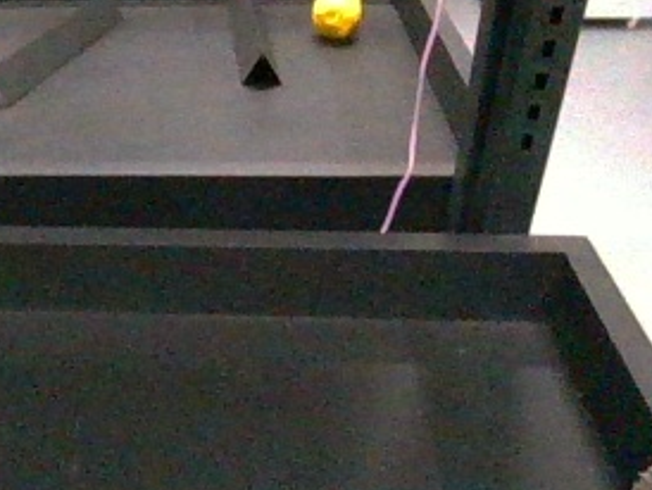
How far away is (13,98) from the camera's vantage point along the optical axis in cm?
113.8

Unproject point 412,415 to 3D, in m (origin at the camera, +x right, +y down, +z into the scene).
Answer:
(0.062, 0.126, 0.713)

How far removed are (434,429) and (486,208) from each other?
0.667 feet

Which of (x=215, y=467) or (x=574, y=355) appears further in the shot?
(x=574, y=355)

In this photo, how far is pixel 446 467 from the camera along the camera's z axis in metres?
0.671

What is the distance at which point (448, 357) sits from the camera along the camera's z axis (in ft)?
2.545

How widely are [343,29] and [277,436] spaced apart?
796 millimetres

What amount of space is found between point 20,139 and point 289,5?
1.889ft

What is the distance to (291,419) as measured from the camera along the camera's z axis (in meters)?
0.694

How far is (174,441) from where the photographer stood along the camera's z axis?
0.664 meters

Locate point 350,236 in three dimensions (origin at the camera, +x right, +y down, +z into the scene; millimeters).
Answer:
(18, -6, 789)

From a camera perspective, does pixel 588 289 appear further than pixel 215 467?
Yes

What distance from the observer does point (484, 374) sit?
0.762 m

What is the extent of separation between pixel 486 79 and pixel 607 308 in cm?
19.6

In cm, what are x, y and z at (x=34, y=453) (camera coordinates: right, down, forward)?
(-20.3, 14.6, 63.6)

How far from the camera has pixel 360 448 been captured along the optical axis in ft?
2.224

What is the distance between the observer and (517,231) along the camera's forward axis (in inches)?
32.50

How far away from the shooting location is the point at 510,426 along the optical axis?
0.714m

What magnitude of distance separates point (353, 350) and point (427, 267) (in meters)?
0.090

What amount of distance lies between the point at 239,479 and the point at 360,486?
0.082 m
